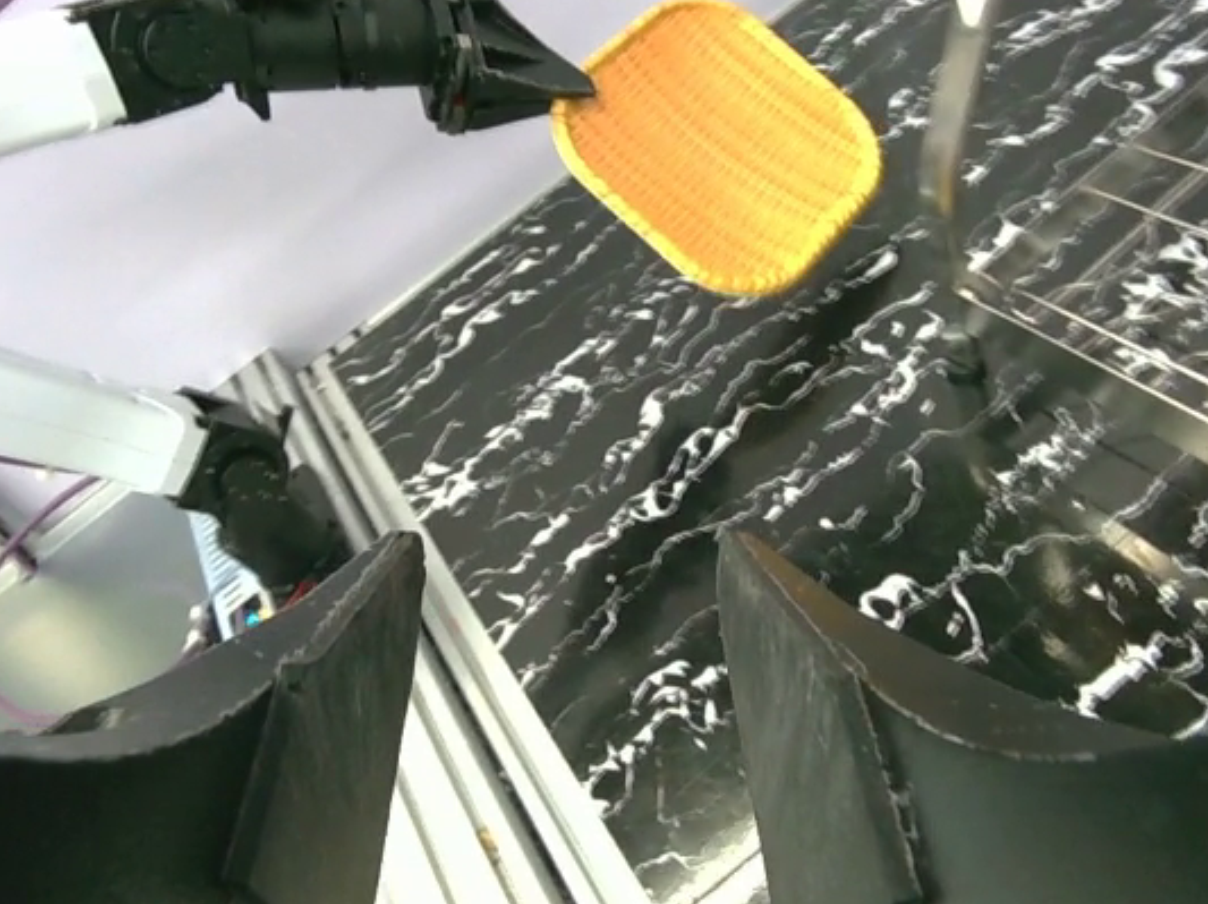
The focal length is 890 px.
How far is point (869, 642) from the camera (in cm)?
9.4
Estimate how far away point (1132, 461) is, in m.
0.451
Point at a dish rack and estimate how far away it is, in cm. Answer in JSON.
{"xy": [1147, 293], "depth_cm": 50.8}
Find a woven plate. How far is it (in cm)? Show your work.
Location: (719, 146)
Edges: (608, 46), (830, 243)
Span in the image = √((830 - 608)² + (243 - 46)²) = 297 px
Real span ≈ 19.7 cm
Depth = focal length × real span / span in the image = 890 × 19.7 / 297 = 59.0 cm
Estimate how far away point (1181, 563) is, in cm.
41.1
